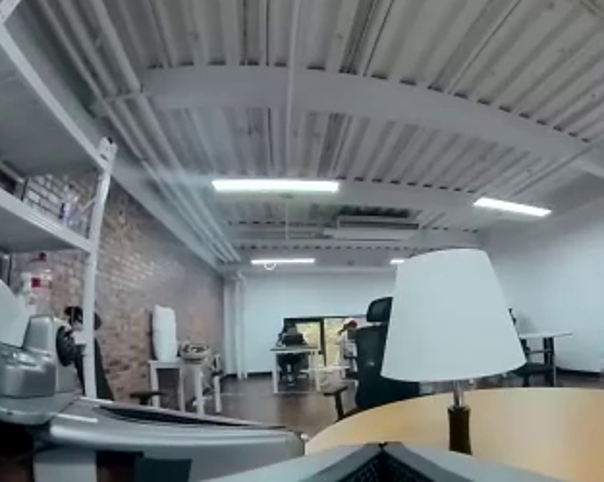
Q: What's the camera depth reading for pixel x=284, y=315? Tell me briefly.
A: The depth is 18.0 ft.
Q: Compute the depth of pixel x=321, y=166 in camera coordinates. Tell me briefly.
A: I'd say 12.4 ft.
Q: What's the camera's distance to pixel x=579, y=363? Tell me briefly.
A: I'd say 8.7 ft.
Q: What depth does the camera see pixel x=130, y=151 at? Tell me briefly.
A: Its depth is about 9.9 ft.
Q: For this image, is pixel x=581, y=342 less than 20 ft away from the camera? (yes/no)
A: yes
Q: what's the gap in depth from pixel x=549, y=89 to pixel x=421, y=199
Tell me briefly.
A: I'd say 6.7 ft.
